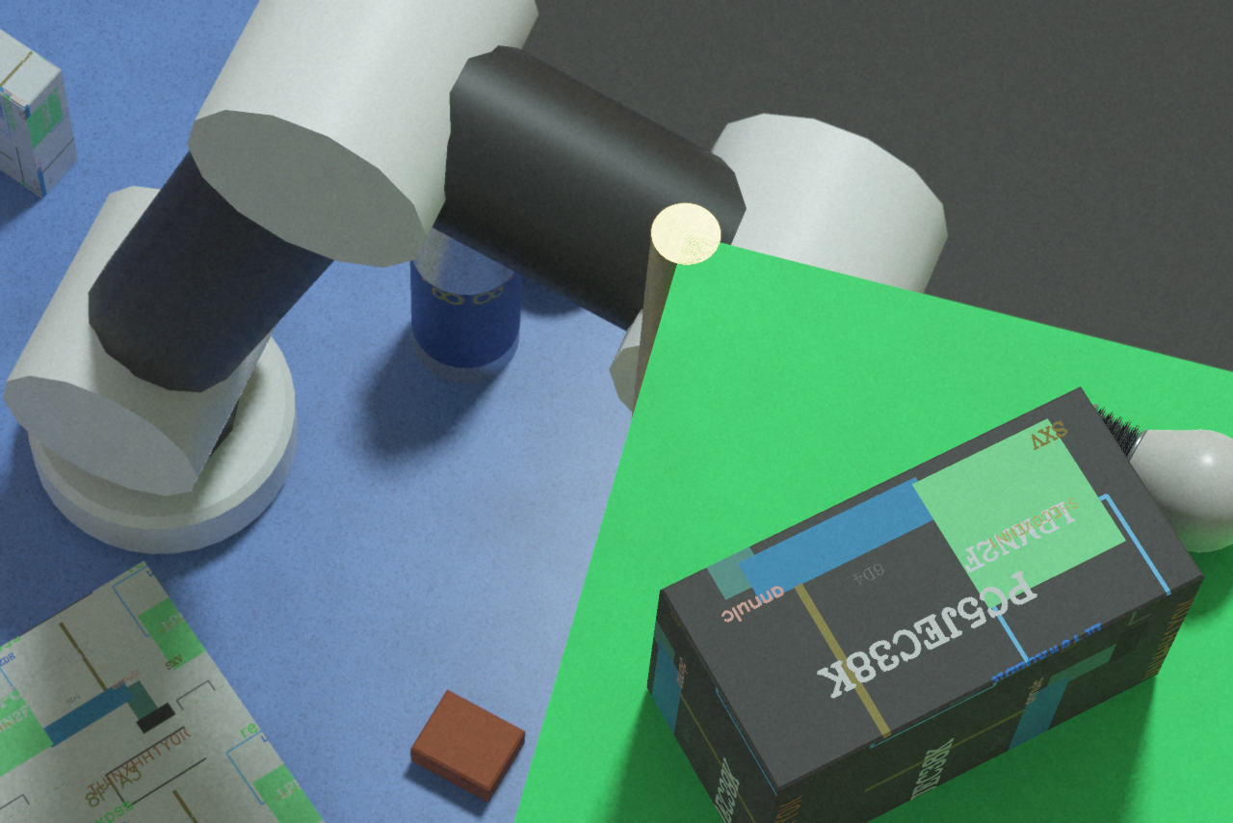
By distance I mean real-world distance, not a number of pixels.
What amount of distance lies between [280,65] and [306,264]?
0.145m

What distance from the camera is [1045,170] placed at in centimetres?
265.6

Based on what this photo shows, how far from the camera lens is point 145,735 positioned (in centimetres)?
153.2

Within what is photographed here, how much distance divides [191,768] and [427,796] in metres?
0.101

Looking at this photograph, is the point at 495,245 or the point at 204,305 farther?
the point at 204,305

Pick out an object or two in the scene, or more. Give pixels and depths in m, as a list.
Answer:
- box (922, 623): 0.947 m

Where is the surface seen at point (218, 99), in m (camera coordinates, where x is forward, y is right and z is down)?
(1.220, -0.134, -0.105)

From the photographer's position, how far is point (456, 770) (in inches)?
60.50

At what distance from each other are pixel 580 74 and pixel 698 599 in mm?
1753

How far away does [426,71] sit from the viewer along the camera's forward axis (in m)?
1.218

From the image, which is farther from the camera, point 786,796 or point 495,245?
point 495,245

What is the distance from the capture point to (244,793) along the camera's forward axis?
1.523 m

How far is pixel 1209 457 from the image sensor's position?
1013 mm

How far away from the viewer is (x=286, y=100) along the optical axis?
3.944 ft

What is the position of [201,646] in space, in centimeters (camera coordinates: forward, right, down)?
(155.1, -17.7, 10.0)

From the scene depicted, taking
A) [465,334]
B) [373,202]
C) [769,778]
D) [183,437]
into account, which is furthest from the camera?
[465,334]

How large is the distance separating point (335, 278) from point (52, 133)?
0.143 metres

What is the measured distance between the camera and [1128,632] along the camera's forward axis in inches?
38.05
